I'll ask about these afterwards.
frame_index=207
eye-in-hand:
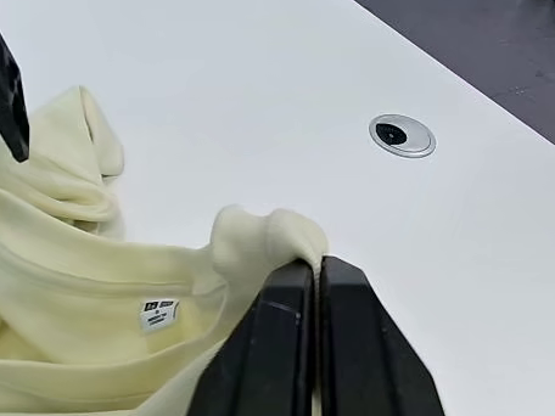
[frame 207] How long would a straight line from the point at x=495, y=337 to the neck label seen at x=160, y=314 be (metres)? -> Around 0.181 m.
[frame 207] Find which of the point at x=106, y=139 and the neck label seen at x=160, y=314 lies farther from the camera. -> The point at x=106, y=139.
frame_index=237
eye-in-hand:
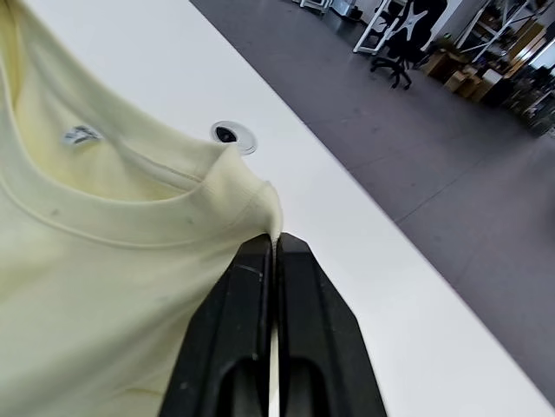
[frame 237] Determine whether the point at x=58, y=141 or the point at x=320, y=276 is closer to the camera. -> The point at x=320, y=276.
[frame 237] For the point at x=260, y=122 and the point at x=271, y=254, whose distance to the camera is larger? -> The point at x=260, y=122.
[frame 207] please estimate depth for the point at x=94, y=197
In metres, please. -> Around 0.221 m.
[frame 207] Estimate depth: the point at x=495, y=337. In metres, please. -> Around 0.193 m.
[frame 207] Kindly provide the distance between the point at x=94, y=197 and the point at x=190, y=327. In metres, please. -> Around 0.097 m.
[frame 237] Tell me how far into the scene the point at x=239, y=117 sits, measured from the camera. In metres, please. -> Around 0.357 m.
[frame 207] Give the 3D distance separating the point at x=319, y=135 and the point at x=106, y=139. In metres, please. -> Around 0.152 m.
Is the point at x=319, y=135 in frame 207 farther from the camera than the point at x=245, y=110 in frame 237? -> No.
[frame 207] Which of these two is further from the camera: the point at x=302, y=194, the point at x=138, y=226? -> The point at x=302, y=194.
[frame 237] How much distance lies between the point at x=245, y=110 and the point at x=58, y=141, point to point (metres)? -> Around 0.244 m.
